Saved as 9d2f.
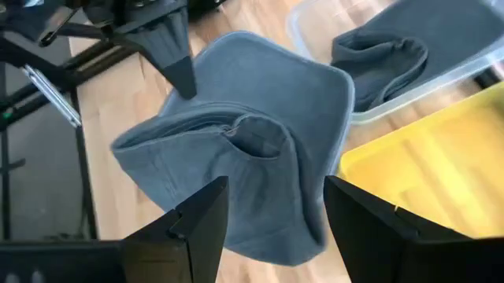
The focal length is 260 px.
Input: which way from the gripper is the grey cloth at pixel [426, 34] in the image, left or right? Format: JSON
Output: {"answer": "right"}
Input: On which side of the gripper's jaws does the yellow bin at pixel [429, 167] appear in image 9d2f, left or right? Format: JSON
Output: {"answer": "right"}
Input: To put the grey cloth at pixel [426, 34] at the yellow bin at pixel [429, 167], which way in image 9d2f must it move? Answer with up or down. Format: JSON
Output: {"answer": "down"}
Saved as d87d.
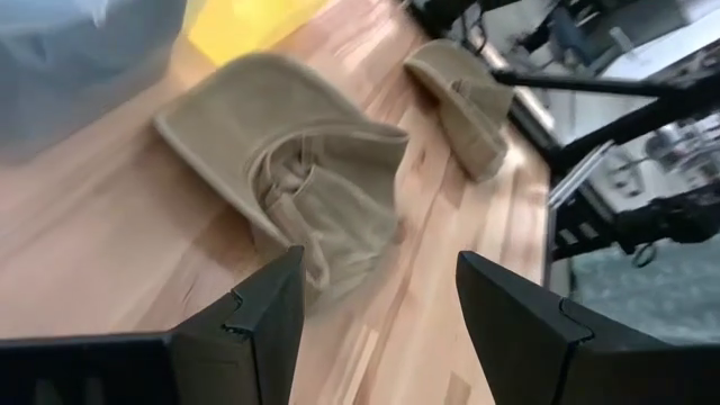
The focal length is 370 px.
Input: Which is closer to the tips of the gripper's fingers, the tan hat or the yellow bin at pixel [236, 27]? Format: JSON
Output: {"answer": "tan hat"}
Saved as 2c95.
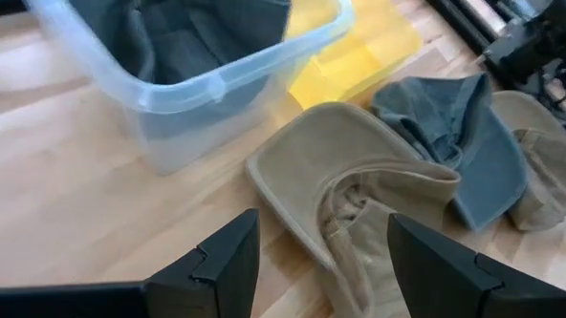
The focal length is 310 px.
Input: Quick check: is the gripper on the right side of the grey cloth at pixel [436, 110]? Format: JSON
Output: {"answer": false}
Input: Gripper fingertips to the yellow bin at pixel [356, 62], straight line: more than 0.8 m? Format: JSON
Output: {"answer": false}
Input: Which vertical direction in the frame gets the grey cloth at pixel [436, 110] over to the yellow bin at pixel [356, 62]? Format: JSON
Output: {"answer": "up"}
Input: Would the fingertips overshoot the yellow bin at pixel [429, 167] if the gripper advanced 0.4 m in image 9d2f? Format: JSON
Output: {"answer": true}
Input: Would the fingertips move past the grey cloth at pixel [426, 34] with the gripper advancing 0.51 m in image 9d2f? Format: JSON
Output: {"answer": true}
